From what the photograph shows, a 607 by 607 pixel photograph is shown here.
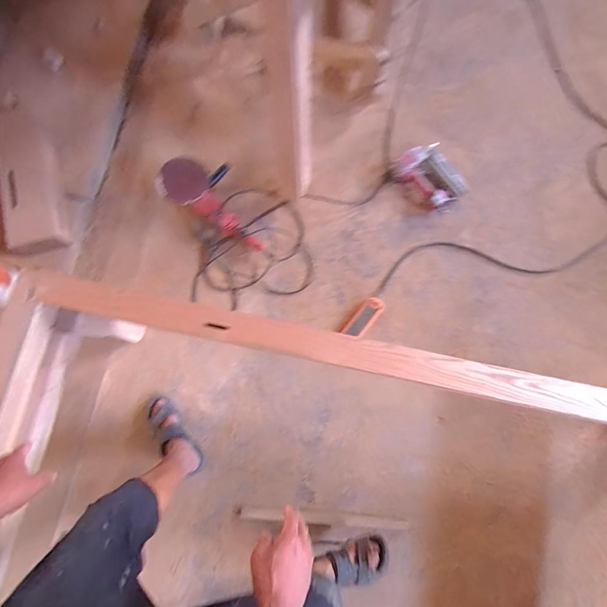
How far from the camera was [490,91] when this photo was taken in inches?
58.25

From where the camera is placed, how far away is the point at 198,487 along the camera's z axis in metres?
1.154

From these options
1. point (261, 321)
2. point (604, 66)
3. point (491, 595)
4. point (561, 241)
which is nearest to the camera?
point (261, 321)

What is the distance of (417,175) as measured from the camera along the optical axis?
134.9 cm

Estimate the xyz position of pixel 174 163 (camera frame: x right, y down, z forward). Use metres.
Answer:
(-0.491, -0.533, 1.280)

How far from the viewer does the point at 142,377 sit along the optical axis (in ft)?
3.951

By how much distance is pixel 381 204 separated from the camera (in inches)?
53.59

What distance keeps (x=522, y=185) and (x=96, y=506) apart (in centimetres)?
174.5

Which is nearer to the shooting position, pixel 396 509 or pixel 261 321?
pixel 261 321

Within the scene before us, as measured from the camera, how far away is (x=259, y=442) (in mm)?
1182

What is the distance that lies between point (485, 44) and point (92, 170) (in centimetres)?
187.1

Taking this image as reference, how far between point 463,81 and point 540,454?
60.87 inches

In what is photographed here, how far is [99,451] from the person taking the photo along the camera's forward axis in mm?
1172

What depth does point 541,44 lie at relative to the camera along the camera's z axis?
156.5 cm

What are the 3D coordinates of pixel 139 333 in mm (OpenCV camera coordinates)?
(-560, 102, 1148)

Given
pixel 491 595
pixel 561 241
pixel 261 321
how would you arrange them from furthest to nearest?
1. pixel 561 241
2. pixel 491 595
3. pixel 261 321

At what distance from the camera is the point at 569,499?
3.980 feet

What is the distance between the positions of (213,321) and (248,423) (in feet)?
1.881

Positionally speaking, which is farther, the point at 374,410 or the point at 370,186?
the point at 370,186

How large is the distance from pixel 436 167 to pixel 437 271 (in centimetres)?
41.8

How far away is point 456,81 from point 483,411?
1396 mm

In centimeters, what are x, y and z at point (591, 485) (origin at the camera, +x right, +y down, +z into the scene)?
(103.8, 65.8, 121.5)
